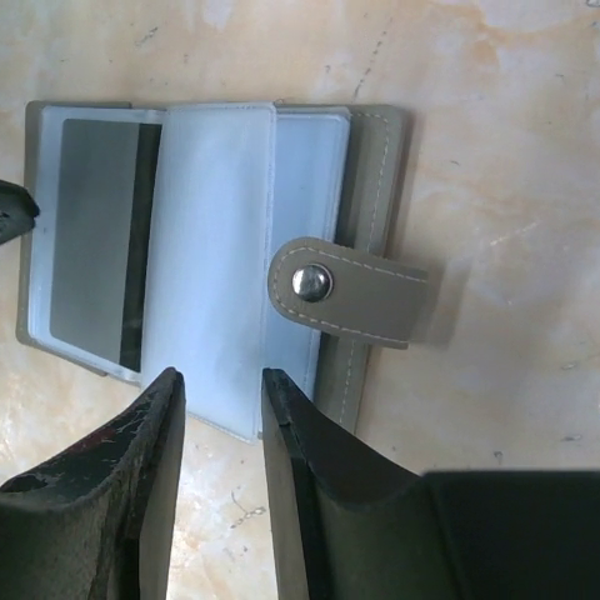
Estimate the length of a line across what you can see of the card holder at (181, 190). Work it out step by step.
Physical size ≈ 10.1 cm
Edges: (202, 418), (216, 105)
Size in the image = √((216 - 202)² + (418 - 105)²) = 313 px
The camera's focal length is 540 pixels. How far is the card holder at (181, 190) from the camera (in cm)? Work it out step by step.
Distance from the camera = focal length · physical size / size in the image = 540 · 10.1 / 313 = 17.4 cm
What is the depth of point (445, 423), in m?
0.146
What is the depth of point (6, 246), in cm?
25.4
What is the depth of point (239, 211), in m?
0.160
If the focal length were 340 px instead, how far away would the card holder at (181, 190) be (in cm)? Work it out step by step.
Distance from the camera = focal length · physical size / size in the image = 340 · 10.1 / 313 = 11.0 cm
